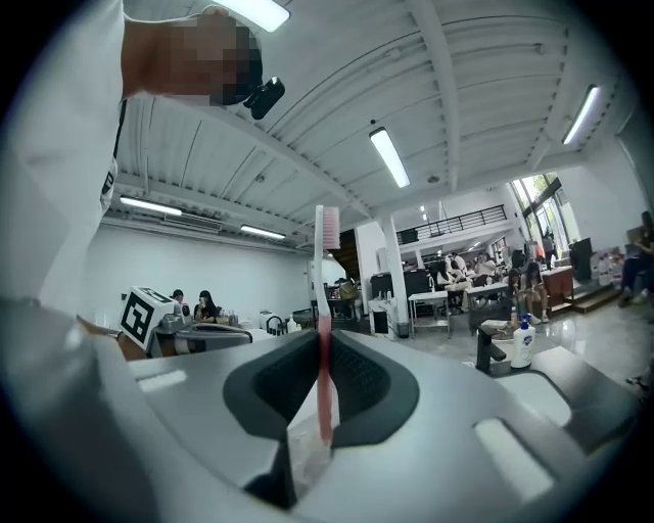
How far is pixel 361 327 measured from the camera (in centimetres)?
337.5

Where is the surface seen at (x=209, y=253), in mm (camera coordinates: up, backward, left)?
(84, -3569, 3131)

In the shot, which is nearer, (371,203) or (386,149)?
(386,149)

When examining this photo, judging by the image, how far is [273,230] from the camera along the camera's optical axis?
415.0cm

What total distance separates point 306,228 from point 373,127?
3027mm

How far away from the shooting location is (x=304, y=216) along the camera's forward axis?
372.6cm

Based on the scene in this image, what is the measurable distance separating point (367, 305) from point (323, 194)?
2.704 m

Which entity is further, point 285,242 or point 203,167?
point 285,242

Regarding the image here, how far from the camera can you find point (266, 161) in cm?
190.8

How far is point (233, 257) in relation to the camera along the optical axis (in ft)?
13.345

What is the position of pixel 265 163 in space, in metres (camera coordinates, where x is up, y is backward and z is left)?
(1.337, -1.941, 0.887)

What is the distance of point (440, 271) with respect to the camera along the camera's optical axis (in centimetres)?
296.6

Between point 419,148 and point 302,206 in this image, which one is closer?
point 419,148

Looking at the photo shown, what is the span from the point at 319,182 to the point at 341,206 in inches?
46.97

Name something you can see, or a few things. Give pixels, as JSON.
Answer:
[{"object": "toothbrush", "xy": [325, 305]}]

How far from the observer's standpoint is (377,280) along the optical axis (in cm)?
357.6

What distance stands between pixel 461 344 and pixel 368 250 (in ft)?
10.274

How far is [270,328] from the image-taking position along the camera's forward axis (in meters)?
2.051
